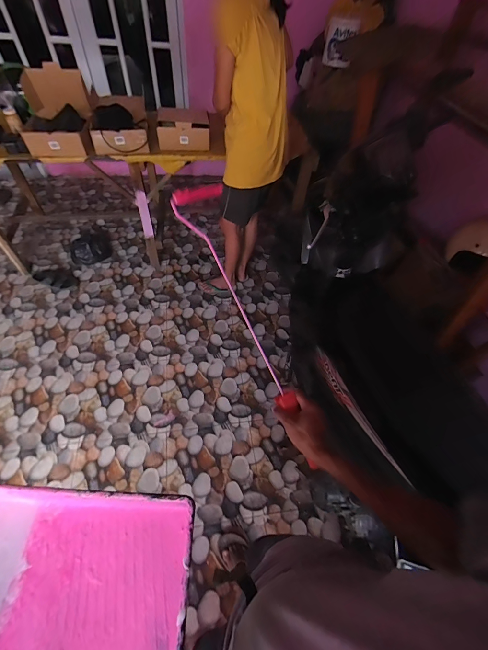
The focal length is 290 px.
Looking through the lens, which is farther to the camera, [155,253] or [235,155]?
[155,253]

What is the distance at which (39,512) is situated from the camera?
0.41 m

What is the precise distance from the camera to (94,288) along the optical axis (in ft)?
6.51

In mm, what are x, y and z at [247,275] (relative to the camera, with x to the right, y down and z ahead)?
(23, -352, 2128)

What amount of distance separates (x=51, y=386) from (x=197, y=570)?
3.758 ft

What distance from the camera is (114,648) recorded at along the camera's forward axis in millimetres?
295

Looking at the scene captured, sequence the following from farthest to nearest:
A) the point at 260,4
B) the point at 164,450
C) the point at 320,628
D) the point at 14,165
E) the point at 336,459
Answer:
1. the point at 14,165
2. the point at 164,450
3. the point at 260,4
4. the point at 336,459
5. the point at 320,628

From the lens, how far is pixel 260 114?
126.1 centimetres

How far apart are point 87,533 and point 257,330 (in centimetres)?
152.1

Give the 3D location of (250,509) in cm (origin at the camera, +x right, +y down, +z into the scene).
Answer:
(2.8, 79.8, 123.1)

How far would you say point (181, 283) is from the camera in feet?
6.76

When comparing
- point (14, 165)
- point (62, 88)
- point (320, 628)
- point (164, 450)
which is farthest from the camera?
point (14, 165)

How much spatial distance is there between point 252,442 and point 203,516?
0.38 m

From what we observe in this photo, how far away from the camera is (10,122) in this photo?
5.259 feet

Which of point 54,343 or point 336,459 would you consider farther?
point 54,343

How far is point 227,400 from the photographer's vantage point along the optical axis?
1.53 metres

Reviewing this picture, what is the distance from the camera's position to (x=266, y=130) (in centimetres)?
130.5

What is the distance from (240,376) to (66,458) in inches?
36.49

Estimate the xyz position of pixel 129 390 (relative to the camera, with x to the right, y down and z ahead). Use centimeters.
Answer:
(-62.0, 35.5, 154.7)

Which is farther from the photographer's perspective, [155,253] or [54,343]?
[155,253]

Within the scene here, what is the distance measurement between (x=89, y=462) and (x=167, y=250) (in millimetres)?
1563

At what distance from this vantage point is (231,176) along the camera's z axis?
1433 millimetres

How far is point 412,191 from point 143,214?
4.678 ft
